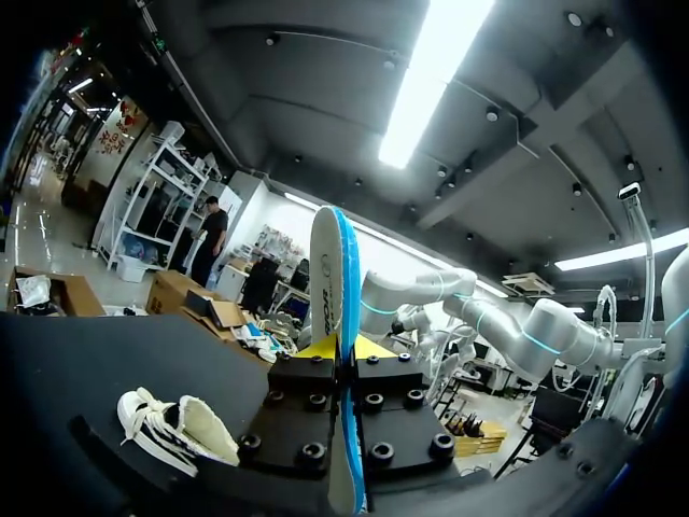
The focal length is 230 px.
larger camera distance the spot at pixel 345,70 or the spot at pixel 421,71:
the spot at pixel 345,70
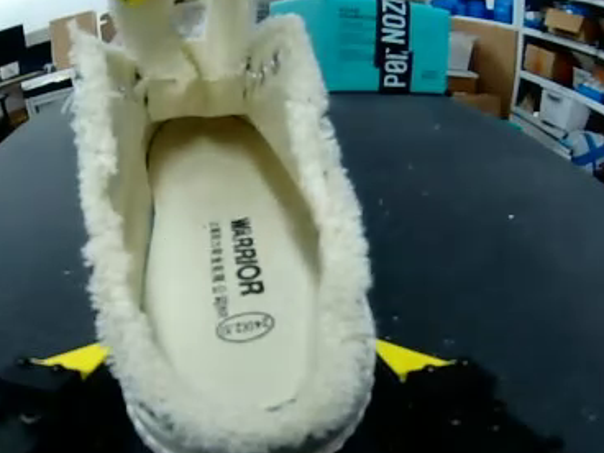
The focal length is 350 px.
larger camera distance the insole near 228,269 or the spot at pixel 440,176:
the spot at pixel 440,176
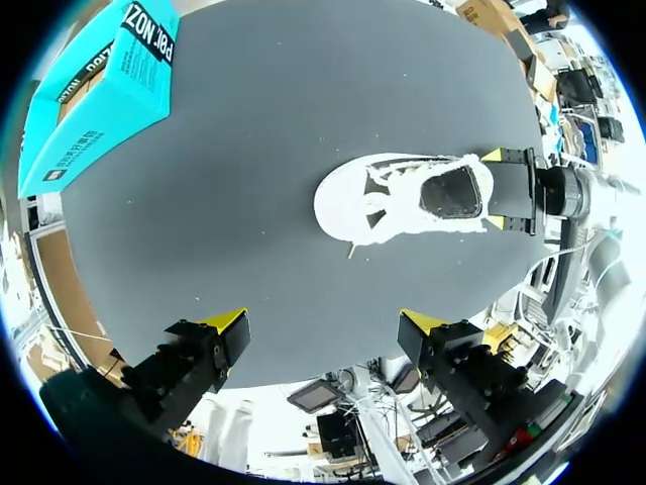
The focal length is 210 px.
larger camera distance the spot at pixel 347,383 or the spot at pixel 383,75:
the spot at pixel 347,383
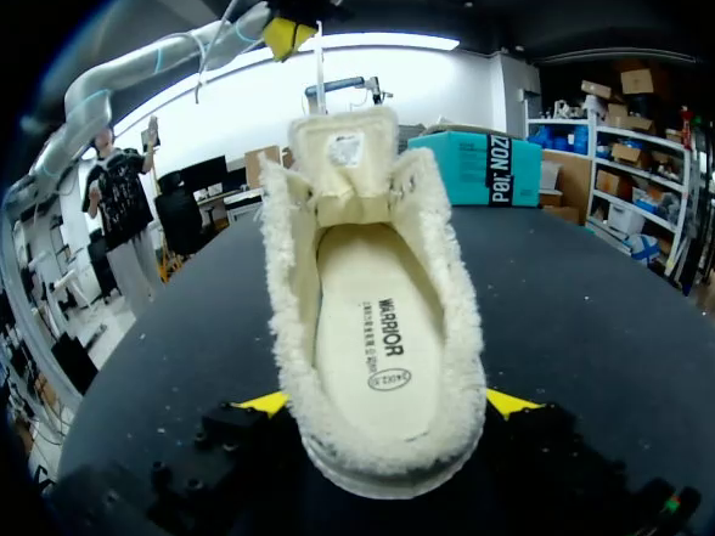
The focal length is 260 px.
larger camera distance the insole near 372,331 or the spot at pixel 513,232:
the spot at pixel 513,232
